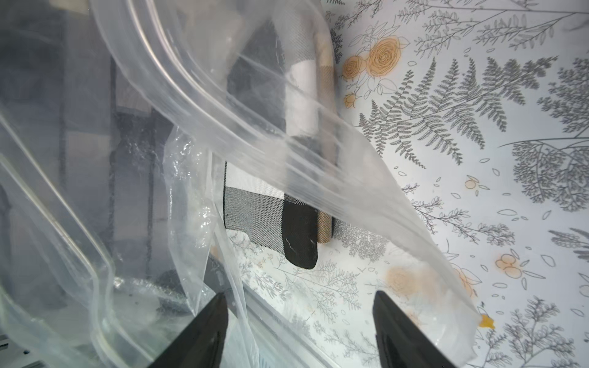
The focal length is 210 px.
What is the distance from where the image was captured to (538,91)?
0.161 metres

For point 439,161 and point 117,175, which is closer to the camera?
point 439,161

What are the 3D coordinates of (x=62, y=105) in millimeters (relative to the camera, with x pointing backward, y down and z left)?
(-493, -179, 562)

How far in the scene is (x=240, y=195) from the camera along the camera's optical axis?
350 millimetres

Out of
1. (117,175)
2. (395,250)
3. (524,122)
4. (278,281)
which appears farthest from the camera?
(117,175)

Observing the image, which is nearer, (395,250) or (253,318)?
(395,250)

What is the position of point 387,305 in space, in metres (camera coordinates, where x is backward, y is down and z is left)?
(-0.086, 0.047, -0.038)

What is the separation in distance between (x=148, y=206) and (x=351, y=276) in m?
0.653

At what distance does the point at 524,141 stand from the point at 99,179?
2.676ft

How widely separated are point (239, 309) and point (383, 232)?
1.204ft

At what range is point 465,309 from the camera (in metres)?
0.192

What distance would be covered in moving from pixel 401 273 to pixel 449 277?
4.4 centimetres

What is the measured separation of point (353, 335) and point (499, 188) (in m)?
0.227

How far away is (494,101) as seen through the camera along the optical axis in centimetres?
17.8

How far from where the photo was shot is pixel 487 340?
0.181m

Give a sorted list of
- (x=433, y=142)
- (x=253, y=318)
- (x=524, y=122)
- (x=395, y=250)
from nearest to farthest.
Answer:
1. (x=524, y=122)
2. (x=433, y=142)
3. (x=395, y=250)
4. (x=253, y=318)

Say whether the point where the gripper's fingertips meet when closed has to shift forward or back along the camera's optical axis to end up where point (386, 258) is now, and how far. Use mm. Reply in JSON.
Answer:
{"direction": "forward", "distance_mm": 145}

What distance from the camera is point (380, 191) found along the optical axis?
0.244 meters

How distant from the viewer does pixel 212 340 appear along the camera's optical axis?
82 millimetres

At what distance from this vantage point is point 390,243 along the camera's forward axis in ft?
0.779

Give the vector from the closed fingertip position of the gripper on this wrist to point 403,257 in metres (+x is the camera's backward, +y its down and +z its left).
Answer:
(-0.133, 0.023, -0.116)

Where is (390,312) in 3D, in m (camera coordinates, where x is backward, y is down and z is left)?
(-0.083, 0.048, -0.037)

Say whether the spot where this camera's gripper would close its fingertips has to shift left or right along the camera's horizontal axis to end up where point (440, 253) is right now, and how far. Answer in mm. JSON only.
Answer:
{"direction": "right", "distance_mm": 141}

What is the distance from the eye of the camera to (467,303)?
0.623ft

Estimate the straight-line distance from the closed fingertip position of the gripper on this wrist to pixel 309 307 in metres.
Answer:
0.259

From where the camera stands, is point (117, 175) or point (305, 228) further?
point (117, 175)

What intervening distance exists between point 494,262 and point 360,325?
161 millimetres
